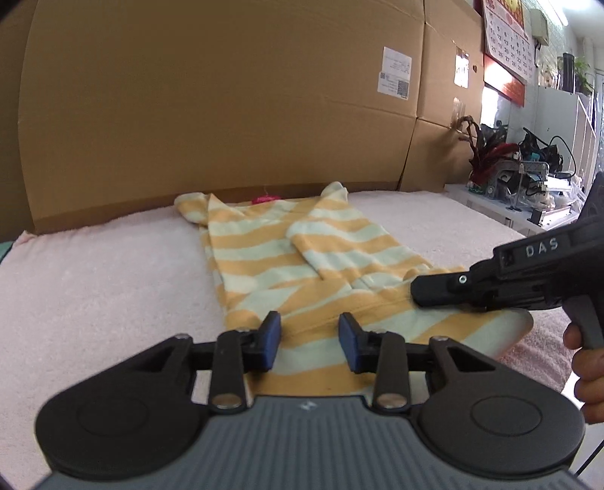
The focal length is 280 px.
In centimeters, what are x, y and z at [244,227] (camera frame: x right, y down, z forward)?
(-7.1, -2.9, 29.3)

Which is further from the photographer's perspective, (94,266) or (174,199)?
(174,199)

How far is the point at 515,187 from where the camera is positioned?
53.4 cm

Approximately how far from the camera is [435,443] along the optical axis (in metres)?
0.043

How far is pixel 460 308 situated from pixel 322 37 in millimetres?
388

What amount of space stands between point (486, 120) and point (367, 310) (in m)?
0.830

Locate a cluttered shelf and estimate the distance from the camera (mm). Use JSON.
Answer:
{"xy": [529, 181], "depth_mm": 501}

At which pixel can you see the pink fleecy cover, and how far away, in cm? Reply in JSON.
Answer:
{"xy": [94, 294], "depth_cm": 19.2}

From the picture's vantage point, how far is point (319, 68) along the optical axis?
1.120ft

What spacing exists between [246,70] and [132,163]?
187mm

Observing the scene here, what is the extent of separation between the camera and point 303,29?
0.298 meters

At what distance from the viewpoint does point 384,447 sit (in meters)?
0.044

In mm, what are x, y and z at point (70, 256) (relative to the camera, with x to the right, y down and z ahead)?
(-276, 3, 233)

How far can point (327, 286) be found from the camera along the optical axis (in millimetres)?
197

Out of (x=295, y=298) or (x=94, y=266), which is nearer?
(x=295, y=298)

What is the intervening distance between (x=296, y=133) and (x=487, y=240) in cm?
32.9

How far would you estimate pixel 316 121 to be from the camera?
385 mm

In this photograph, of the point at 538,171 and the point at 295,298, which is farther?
the point at 538,171

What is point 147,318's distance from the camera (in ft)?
0.595
